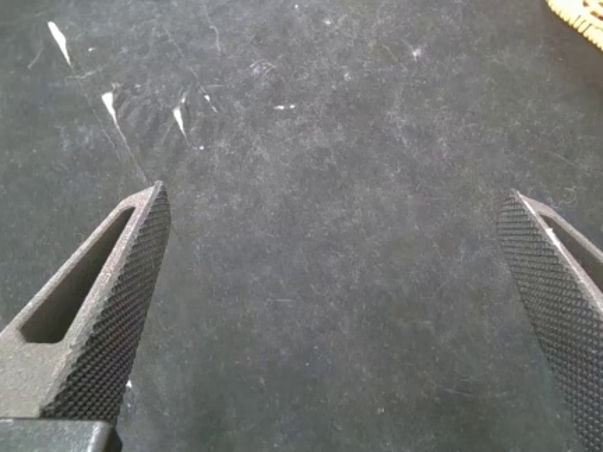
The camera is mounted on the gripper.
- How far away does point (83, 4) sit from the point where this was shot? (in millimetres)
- 284 millimetres
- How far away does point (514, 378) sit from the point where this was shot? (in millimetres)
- 178 millimetres
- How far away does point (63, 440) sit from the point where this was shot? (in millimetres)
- 62 millimetres
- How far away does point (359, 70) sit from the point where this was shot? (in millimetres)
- 238 millimetres
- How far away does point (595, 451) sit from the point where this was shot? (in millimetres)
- 85 millimetres
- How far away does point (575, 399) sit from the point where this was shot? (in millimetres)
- 91 millimetres
